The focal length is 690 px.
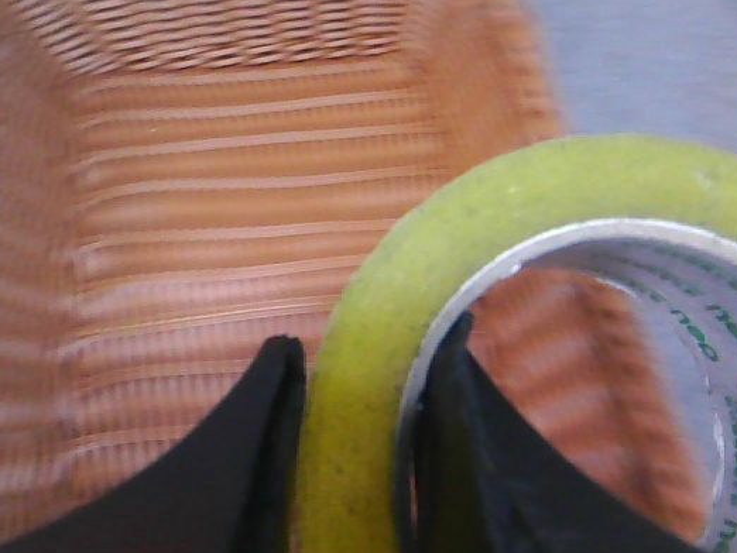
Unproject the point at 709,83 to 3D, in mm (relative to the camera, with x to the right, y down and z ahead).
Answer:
(189, -107, 380)

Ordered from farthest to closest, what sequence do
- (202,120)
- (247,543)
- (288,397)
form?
(202,120) → (288,397) → (247,543)

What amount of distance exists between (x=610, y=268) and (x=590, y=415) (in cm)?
11.8

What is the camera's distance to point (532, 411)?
0.272 metres

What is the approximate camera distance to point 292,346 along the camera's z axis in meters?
0.116

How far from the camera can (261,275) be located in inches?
11.95

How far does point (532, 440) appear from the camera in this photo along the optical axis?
0.294ft

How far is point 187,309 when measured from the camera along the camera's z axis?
29.5 cm

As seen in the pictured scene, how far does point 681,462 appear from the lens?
0.734 feet

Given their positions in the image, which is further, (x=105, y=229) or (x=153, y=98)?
(x=153, y=98)

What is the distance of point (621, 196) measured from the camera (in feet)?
0.361

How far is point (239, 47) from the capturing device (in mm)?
343

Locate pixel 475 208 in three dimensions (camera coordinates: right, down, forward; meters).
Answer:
(0.017, -0.011, 0.111)

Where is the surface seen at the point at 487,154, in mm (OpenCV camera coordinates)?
(53, -54, 303)

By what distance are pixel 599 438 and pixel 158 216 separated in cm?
20.4

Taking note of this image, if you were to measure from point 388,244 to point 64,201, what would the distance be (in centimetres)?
23.5

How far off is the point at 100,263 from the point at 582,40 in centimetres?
28.4

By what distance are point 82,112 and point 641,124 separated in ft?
0.932

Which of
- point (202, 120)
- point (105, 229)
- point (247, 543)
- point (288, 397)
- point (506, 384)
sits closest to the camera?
point (247, 543)

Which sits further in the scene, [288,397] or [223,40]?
[223,40]

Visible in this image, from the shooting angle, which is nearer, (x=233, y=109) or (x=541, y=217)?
(x=541, y=217)

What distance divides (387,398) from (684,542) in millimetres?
48

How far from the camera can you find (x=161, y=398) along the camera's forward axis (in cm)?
28.0
